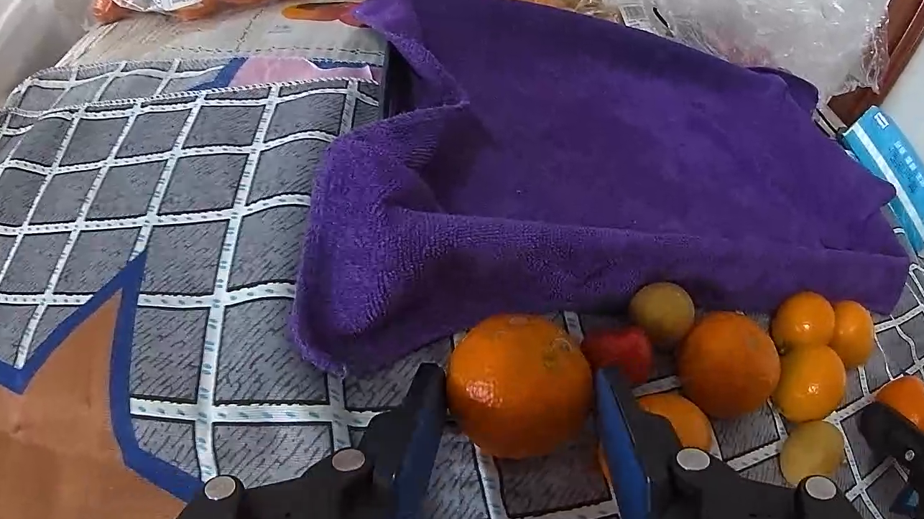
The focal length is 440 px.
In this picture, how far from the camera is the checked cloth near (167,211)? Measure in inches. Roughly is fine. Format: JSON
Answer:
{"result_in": 5}
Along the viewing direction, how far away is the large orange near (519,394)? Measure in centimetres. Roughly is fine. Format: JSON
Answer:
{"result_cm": 10}
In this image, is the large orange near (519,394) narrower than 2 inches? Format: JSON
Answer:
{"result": true}
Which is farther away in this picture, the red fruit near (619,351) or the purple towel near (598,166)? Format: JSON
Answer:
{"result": "purple towel"}
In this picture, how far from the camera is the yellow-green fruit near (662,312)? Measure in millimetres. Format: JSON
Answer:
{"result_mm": 146}
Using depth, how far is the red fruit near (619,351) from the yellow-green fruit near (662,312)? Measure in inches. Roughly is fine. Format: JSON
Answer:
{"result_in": 1}
